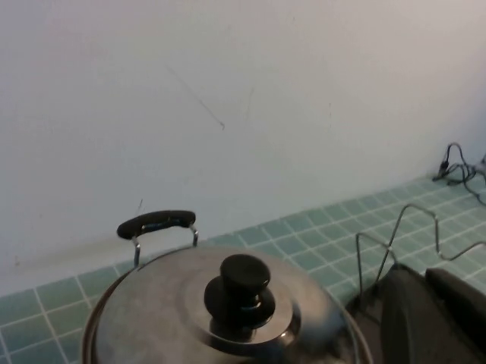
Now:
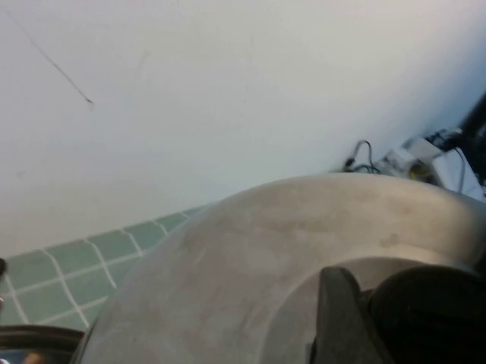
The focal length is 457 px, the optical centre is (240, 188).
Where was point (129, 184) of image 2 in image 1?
[258, 186]
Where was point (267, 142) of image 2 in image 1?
[363, 145]
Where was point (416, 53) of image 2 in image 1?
out of view
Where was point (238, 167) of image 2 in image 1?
[342, 169]
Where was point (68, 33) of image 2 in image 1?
[212, 77]
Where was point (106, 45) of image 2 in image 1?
[235, 82]
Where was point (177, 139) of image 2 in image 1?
[289, 147]
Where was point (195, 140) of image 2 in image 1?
[303, 147]
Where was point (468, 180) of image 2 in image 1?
out of view
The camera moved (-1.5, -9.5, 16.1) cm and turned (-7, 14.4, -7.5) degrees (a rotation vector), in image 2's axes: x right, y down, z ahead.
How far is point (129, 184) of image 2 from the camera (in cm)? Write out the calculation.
Same point in image 1: (258, 186)
Lens distortion: small
Without the rotation = (258, 186) rotated by (7, -14.4, 7.5) degrees = (145, 124)
Parallax in y = 124 - 184 = -60 px
Pixels from centre = 124 - 188 = -64 px
Depth = (focal length × move down - pixels from centre × move ahead) / parallax = (457 × (-9.5) - (-64) × 16.1) / (-60) = (-4341.5 - (-1030.4)) / (-60) = -3311.1 / (-60) = 55.2 cm
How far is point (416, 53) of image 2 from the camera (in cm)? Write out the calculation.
Same point in image 1: out of view, so can't triangulate
Depth ≈ 81.6 cm
